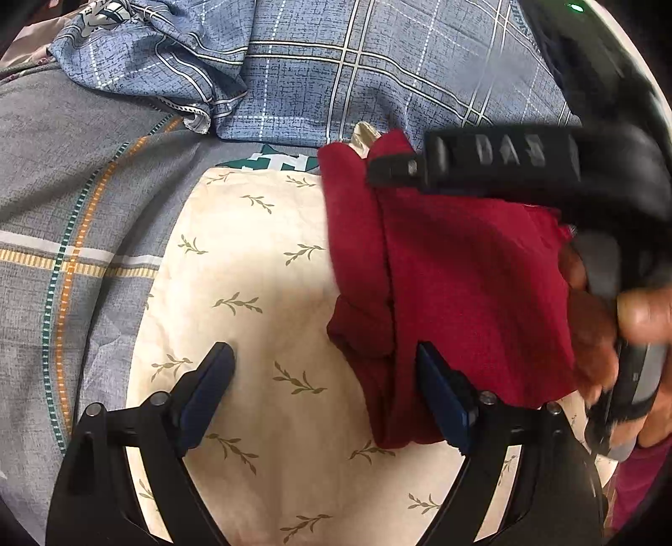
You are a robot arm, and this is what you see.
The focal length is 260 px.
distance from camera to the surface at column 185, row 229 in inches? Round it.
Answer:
6 in.
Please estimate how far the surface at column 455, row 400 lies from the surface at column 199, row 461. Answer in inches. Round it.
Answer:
4 in.
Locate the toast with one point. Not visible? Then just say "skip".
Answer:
skip
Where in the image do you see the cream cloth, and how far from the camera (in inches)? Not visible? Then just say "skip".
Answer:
column 251, row 273, 6 in
